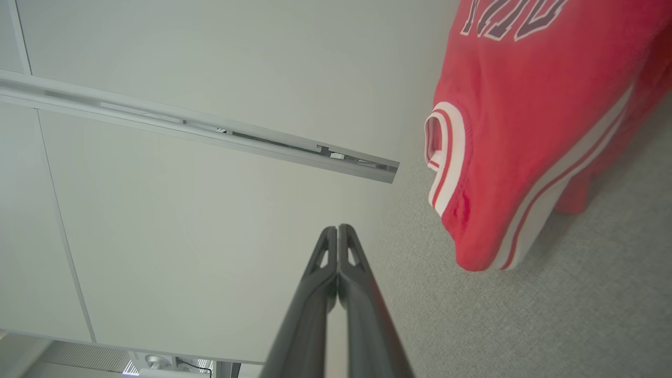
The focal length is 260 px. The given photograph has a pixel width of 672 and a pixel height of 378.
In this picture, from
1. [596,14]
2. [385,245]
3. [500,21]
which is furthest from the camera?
[385,245]

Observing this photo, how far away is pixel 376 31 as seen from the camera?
0.531 meters

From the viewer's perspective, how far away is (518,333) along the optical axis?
0.552 feet

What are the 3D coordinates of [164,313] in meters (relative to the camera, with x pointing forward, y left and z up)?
(0.821, 0.546, -0.404)

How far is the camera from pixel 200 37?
508 millimetres

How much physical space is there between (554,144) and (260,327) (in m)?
0.986

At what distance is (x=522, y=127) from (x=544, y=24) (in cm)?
6.1

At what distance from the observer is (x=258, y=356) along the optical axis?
3.176ft

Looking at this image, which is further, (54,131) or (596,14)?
(54,131)

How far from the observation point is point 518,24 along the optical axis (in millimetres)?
155

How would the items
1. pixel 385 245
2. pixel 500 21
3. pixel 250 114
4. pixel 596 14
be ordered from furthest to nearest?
pixel 250 114
pixel 385 245
pixel 500 21
pixel 596 14

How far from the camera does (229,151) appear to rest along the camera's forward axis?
61.1 centimetres

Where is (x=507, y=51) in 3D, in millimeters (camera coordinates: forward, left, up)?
(156, -108, 85)

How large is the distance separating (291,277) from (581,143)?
2.561 feet

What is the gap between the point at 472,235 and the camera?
0.534 ft

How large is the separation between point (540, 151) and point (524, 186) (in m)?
0.019

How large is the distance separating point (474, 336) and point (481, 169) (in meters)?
0.137

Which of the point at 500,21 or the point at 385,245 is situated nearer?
the point at 500,21

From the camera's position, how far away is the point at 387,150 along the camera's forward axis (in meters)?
0.640

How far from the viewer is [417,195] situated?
1.149ft

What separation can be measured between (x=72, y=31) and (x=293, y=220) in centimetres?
61.5

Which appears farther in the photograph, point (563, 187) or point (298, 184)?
point (298, 184)

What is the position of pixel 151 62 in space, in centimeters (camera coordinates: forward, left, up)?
(51.9, 37.4, 25.9)
